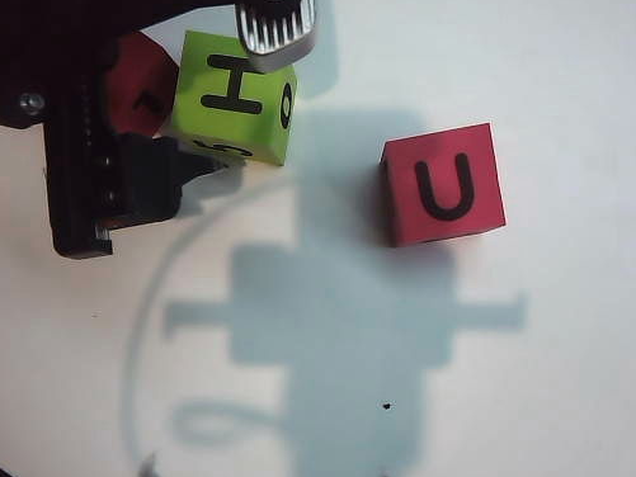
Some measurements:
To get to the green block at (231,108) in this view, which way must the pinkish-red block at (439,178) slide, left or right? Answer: Left.
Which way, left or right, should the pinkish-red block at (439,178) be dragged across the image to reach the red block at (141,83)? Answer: Left.
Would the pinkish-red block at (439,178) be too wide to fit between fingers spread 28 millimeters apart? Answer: Yes.
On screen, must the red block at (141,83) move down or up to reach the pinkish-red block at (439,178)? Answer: Down.
